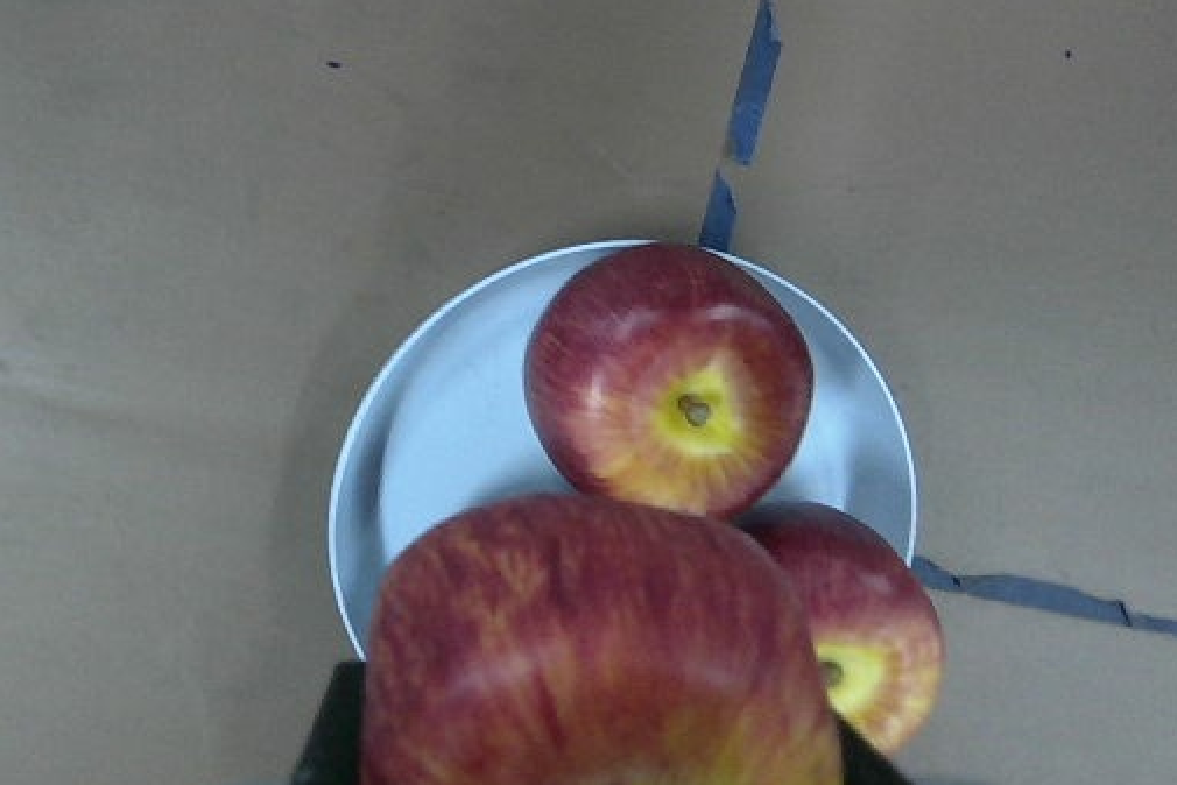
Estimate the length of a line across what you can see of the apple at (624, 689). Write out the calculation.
Real span ~ 5.3 cm
Opposite edges: (367, 689), (823, 689)
Span in the image = 823 - 367 = 456 px
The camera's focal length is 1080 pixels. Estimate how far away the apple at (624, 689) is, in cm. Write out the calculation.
Distance from the camera = focal length * real span / span in the image = 1080 * 5.3 / 456 = 12.6 cm
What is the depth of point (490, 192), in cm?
33.3
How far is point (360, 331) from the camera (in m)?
0.34
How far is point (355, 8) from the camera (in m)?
0.32
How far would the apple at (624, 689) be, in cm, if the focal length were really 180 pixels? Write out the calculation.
Distance from the camera = focal length * real span / span in the image = 180 * 5.3 / 456 = 2.1 cm
